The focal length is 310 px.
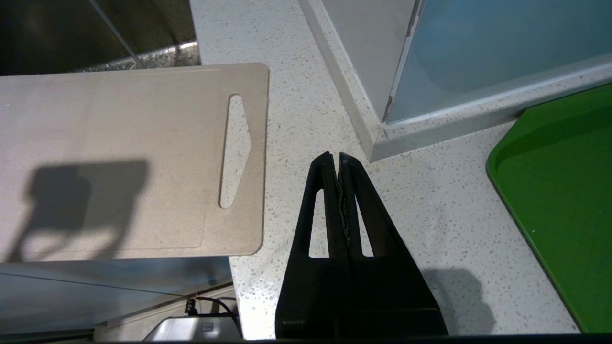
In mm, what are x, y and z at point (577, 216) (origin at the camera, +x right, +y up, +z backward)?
(276, -46, -309)

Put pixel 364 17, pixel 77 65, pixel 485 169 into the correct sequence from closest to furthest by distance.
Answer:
1. pixel 364 17
2. pixel 485 169
3. pixel 77 65

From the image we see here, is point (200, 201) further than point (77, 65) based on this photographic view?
No

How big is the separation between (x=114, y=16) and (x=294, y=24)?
46.3 centimetres

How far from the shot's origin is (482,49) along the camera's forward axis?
246 millimetres

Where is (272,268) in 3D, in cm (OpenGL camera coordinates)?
(-3.4, -9.7, -30.6)

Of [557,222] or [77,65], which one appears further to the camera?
[77,65]

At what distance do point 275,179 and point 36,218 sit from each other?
27.7 centimetres

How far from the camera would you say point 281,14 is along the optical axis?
490mm

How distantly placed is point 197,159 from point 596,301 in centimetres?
42.5

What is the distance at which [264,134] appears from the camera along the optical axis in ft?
1.25

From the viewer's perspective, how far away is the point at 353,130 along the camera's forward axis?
376 millimetres

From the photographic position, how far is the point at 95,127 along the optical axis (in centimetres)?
40.1

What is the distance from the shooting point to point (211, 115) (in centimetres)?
39.7

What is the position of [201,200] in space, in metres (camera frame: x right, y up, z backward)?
(-0.120, -0.033, -0.348)

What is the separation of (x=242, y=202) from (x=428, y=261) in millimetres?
202

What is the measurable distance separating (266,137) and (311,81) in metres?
0.10

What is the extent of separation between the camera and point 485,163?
13.75 inches

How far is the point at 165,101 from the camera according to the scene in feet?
1.35

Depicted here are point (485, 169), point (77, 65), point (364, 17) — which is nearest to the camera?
point (364, 17)

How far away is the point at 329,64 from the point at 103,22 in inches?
22.98

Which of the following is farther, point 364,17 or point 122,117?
point 122,117

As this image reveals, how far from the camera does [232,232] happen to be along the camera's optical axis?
0.33 metres
